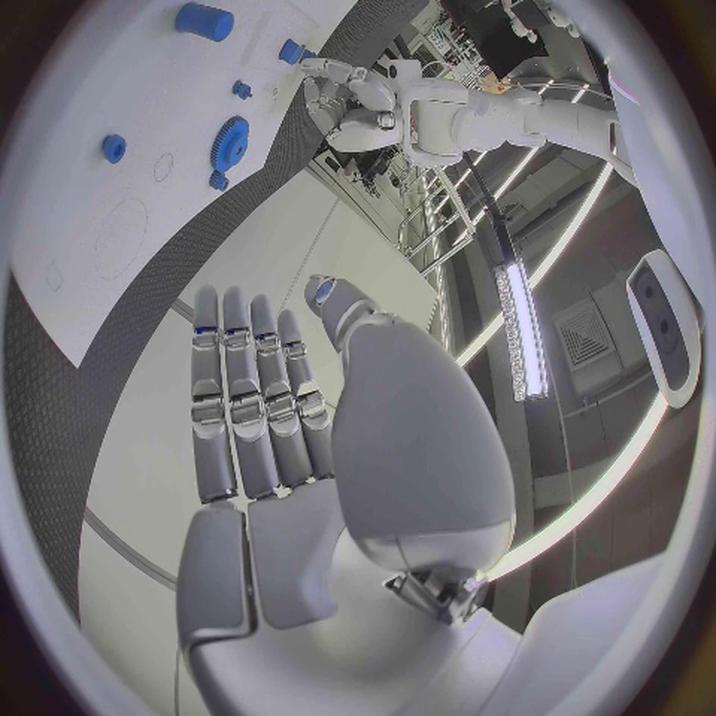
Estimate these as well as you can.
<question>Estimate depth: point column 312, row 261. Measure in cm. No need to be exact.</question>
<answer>about 137 cm</answer>
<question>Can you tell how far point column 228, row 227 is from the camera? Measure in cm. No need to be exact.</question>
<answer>about 36 cm</answer>
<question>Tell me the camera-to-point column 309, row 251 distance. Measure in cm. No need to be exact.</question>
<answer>about 136 cm</answer>
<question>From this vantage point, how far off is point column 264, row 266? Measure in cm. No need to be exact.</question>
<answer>about 119 cm</answer>
